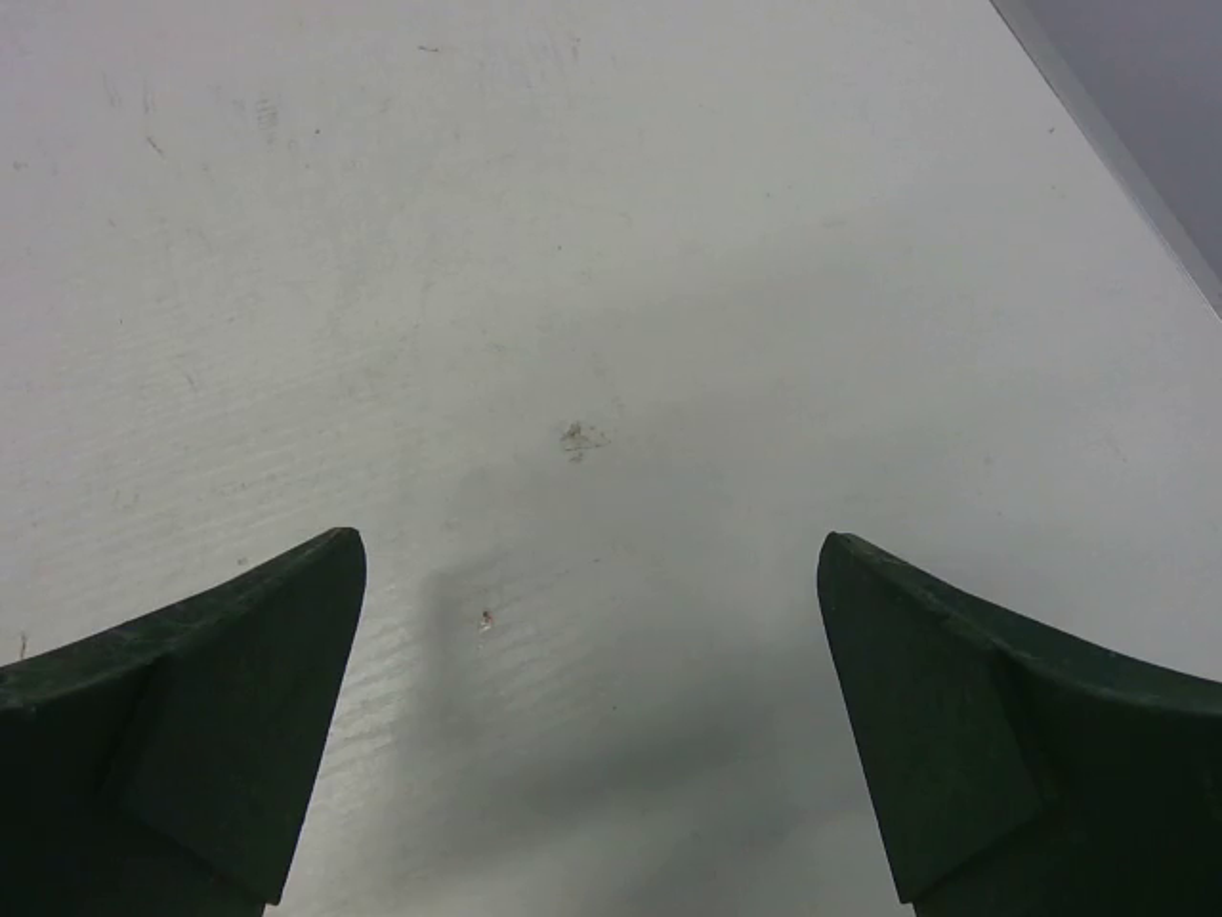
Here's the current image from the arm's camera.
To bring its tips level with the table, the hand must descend 3.9 centimeters.
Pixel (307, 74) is 0.0 centimeters above the table.
